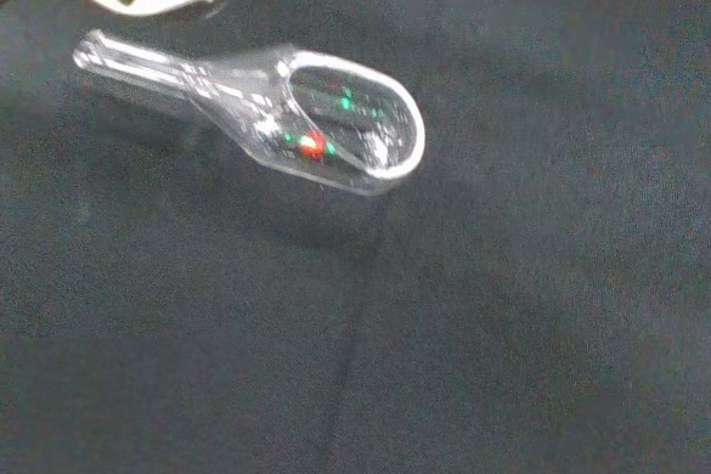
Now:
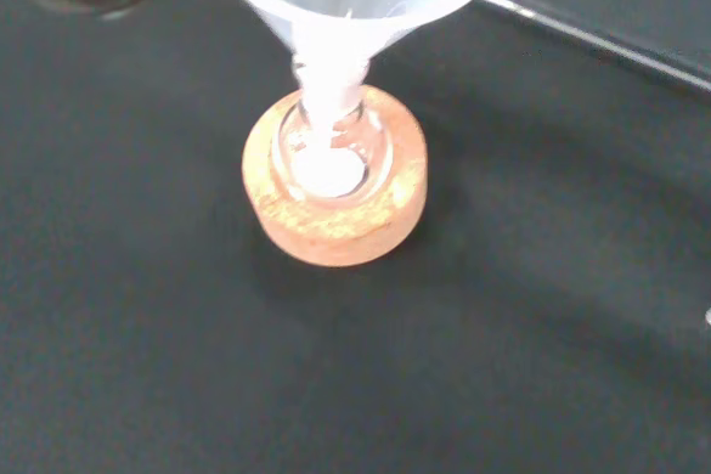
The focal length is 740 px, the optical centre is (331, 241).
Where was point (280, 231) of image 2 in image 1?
out of view
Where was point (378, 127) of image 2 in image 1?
out of view
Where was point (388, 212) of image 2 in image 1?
out of view
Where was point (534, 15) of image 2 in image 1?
out of view
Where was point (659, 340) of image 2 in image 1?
[25, 110]
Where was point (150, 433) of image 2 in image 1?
out of view
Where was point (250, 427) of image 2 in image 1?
out of view
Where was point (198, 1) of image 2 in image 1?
out of view
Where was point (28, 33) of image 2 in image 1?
out of view
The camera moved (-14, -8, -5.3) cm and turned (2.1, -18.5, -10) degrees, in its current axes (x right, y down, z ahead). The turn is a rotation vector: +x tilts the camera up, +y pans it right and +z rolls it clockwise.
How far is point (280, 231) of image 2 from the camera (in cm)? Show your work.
Match in image 1: out of view, so can't triangulate
Depth by eye ≈ 31.1 cm
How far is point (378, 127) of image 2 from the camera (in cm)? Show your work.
Match in image 1: out of view, so can't triangulate
Depth by eye ≈ 30.9 cm
